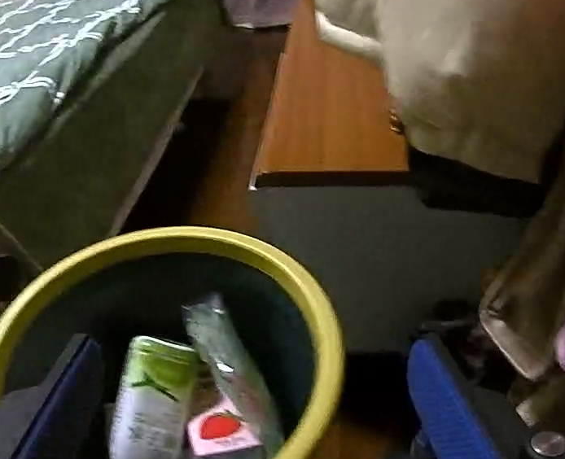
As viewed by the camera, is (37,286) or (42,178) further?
(42,178)

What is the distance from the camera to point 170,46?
1.529 metres

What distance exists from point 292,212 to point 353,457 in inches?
18.77

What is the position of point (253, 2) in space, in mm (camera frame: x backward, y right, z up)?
(-2677, -155, 1309)

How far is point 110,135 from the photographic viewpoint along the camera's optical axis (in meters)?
1.135

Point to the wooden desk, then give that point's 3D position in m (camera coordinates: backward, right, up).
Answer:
(325,115), at (-0.756, 0.067, 0.175)

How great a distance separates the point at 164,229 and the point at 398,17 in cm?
23.0

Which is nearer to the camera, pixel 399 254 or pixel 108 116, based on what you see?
pixel 399 254

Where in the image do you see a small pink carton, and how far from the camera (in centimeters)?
(223, 436), 34.0 centimeters

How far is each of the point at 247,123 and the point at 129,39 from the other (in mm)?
783

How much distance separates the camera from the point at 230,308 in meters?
0.381

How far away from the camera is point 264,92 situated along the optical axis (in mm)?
2234

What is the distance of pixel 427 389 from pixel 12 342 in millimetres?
301

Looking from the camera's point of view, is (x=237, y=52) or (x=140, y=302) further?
(x=237, y=52)

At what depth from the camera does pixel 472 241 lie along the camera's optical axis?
66.8 centimetres

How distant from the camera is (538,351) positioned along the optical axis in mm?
297

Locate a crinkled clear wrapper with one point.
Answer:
(231, 359)

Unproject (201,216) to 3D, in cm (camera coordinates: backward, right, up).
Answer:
(-157.3, -25.6, 4.0)

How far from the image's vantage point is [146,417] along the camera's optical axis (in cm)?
33.4

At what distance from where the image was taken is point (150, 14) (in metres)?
1.434
